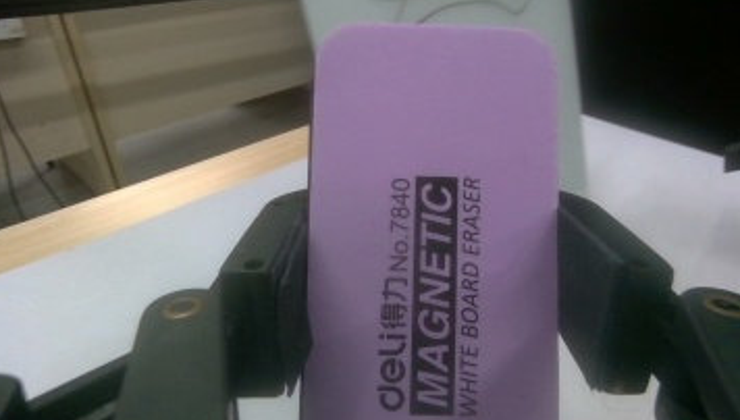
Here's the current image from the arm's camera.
Q: From where the camera sits, does the spot at (92, 111) lie nearer than the spot at (348, 184)?
A: no
Q: Work out how far the spot at (23, 198) is from the camera's viewpoint. [centimeters]
A: The camera is 152.8 centimeters from the spot at (23, 198).
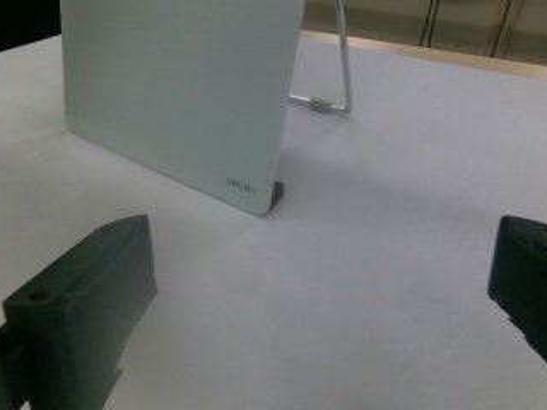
Q: From where the camera sits, does the spot at (488, 135) lie nearer than the spot at (229, 60)?
A: no
Q: Work out how far the spot at (23, 156) is from the camera's viewpoint. [centimeters]
A: The camera is 29.1 centimeters from the spot at (23, 156).
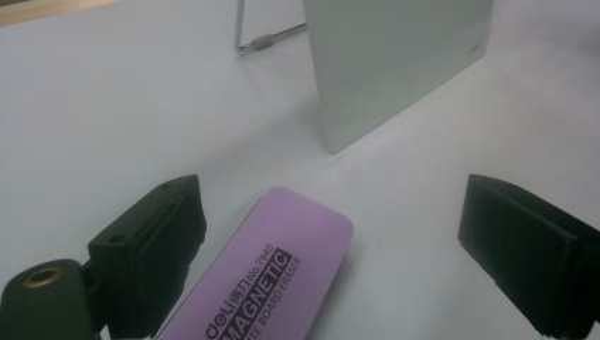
Q: From where the camera sits, does the spot at (295, 241) lie nearer than the spot at (515, 58)?
A: yes
Q: Work out how far the spot at (190, 64) is from the camera's viewpoint. [centimeters]
A: The camera is 28.4 centimeters from the spot at (190, 64).
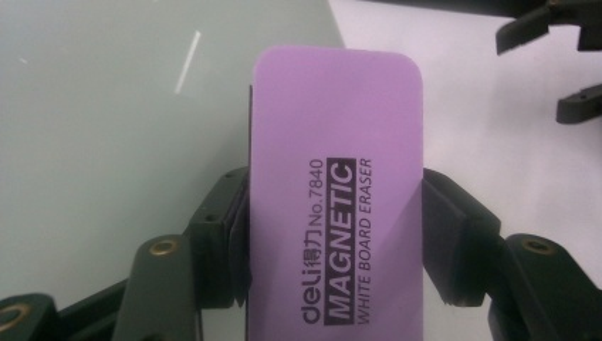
Q: Work out how far the spot at (270, 98) is from the camera's viewpoint. [centimeters]
A: The camera is 7.8 centimeters from the spot at (270, 98).
